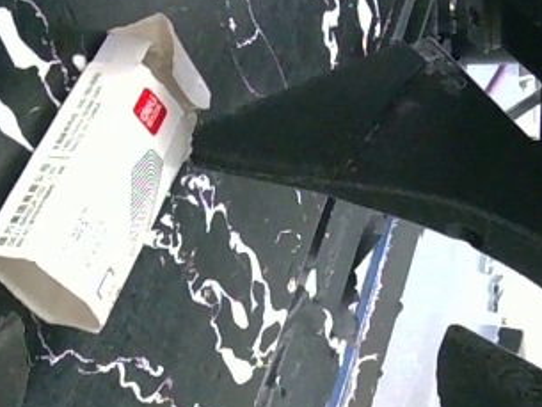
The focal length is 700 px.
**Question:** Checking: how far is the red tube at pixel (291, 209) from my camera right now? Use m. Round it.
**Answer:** No red tube in this image

